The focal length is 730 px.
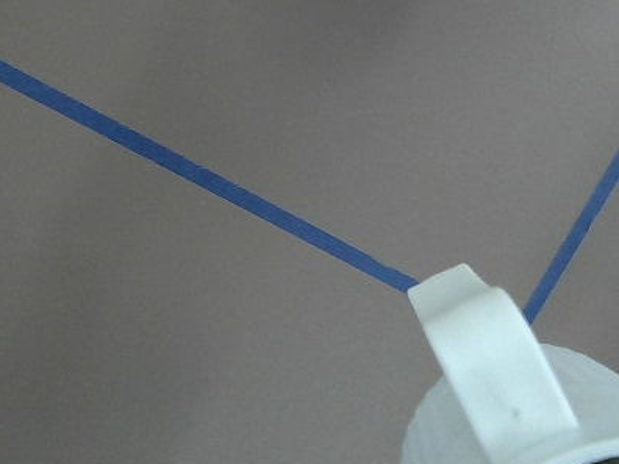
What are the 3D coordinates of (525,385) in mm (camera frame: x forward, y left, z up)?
(140, -42, -30)

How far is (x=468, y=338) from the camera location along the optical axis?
0.145 metres

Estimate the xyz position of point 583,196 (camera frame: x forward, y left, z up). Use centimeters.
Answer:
(41.0, -15.9, 2.1)

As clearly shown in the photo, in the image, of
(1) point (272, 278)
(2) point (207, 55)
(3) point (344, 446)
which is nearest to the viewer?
(2) point (207, 55)

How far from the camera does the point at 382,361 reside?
16.78 inches

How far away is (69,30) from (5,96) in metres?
0.046

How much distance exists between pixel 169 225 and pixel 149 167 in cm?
3.3

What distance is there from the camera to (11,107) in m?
0.377

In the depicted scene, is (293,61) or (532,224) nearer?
(293,61)

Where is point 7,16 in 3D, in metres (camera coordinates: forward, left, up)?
(0.366, 0.148, 0.106)

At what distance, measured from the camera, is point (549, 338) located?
43.1 cm

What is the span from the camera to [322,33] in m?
0.378

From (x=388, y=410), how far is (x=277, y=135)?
17.6cm

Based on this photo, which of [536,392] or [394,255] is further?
[394,255]

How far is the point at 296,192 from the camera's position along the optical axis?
0.398 metres

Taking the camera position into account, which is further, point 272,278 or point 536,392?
point 272,278

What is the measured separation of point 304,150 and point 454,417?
242 millimetres

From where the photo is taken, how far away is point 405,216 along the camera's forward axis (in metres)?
0.406

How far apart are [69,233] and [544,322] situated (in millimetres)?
274

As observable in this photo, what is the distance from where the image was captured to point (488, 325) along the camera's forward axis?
0.144m

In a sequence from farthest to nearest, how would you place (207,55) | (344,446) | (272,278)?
(344,446)
(272,278)
(207,55)

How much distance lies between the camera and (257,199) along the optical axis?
39.7 cm

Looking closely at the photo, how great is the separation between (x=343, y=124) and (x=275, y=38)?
5.7 cm
